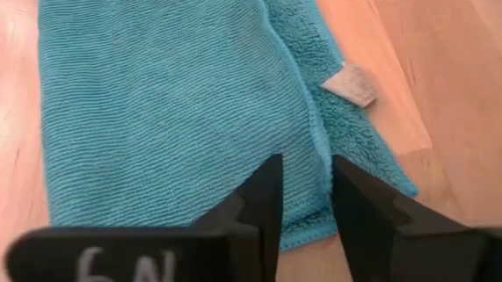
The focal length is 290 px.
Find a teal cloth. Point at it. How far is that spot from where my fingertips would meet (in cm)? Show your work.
Where the fingertips would meet: at (309, 173), depth ≈ 10.9 cm
Teal cloth: at (191, 54), depth ≈ 14.6 cm
Ahead = object depth - fingertip depth = 14.6 - 10.9 = 3.7 cm
Right of the fingertips ≈ -5.7 cm
Down from the fingertips ≈ -5.5 cm
Total distance = sqrt(ahead^2 + right^2 + down^2) = sqrt(3.7^2 + (-5.7)^2 + (-5.5)^2) = 8.7 cm
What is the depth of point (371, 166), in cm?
11.9
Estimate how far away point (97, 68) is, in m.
0.147
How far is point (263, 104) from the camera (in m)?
0.130
